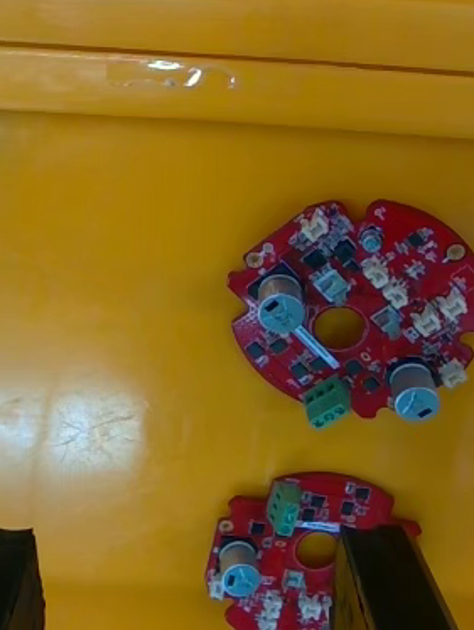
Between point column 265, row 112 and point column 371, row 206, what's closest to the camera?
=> Point column 265, row 112
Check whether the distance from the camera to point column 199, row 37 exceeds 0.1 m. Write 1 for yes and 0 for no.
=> 1
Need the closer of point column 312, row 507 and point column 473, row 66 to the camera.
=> Point column 473, row 66
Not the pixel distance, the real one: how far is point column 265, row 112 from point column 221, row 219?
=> 0.081 m
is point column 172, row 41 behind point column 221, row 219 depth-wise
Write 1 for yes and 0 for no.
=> 0
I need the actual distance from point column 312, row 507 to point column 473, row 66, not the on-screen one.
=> 0.201 m
